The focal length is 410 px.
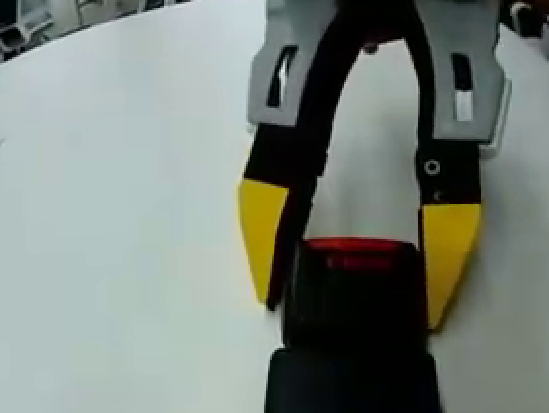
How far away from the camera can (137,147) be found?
0.285 m

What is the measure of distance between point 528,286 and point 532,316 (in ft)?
0.053

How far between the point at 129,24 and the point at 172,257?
23.01 inches

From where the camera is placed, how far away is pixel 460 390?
128mm

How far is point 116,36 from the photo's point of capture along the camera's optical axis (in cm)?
58.0

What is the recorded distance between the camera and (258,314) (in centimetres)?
16.7

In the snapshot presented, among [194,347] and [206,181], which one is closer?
[194,347]

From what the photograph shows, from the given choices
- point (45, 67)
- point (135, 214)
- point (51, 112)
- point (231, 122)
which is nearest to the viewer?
point (135, 214)

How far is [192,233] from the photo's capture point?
8.22 inches

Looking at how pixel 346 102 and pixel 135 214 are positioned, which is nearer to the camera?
pixel 135 214

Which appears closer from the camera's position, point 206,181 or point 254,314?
point 254,314

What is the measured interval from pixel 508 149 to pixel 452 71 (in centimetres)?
13.1

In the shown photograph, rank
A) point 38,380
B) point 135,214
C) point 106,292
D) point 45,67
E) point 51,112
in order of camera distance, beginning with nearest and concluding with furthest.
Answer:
point 38,380 → point 106,292 → point 135,214 → point 51,112 → point 45,67

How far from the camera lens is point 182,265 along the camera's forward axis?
19.3 cm

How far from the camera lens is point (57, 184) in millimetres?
269

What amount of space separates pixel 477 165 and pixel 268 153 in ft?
0.258

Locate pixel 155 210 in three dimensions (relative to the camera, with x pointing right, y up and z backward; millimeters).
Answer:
(-67, -1, -227)

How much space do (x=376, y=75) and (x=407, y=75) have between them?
0.027 m

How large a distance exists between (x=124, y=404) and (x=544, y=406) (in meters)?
0.164

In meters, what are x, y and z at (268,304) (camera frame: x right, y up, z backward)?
(-0.003, -0.039, -0.164)

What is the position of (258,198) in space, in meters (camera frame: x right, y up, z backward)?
(-0.006, 0.003, -0.160)

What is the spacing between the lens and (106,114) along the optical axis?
342mm

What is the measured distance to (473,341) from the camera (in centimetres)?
14.2
